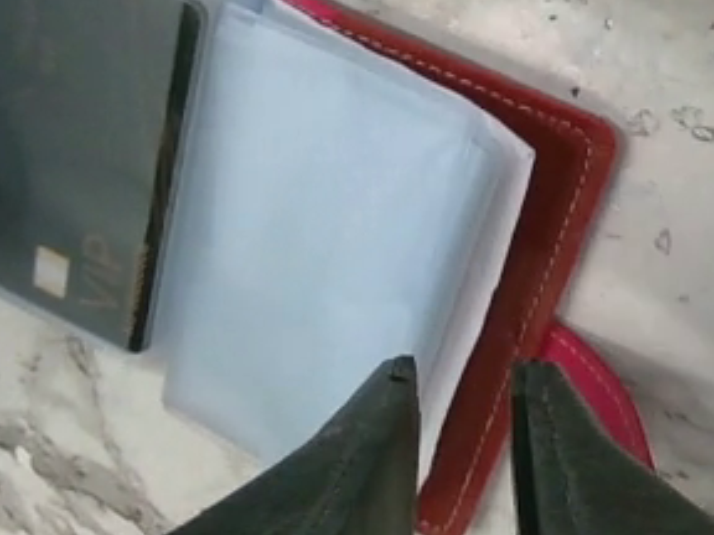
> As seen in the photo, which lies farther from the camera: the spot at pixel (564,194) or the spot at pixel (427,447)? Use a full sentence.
Between the spot at pixel (564,194) and the spot at pixel (427,447), the more distant from the lens is the spot at pixel (427,447).
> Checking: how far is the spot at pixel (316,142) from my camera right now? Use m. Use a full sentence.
The distance from the camera to the spot at pixel (316,142) is 0.187 m.
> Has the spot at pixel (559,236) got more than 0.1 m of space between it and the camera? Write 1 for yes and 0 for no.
1
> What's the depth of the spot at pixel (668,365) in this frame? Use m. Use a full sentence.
The spot at pixel (668,365) has a depth from the camera of 0.180 m.
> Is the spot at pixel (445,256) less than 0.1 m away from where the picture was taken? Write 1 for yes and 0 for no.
0
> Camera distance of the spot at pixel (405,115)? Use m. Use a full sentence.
The spot at pixel (405,115) is at a depth of 0.174 m.
